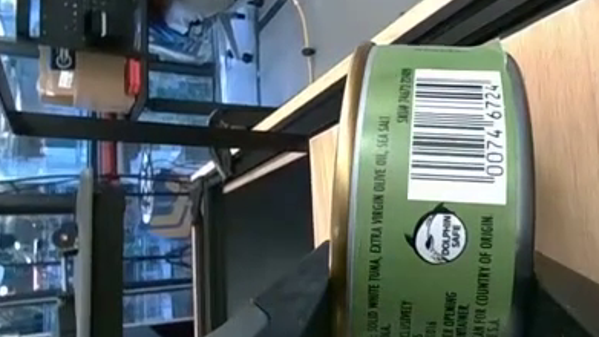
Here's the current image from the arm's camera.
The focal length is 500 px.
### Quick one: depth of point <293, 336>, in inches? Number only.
2.6

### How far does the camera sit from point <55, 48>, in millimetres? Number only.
2117

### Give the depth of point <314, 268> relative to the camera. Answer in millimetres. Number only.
89

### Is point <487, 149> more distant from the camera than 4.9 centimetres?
yes

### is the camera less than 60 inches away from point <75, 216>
yes

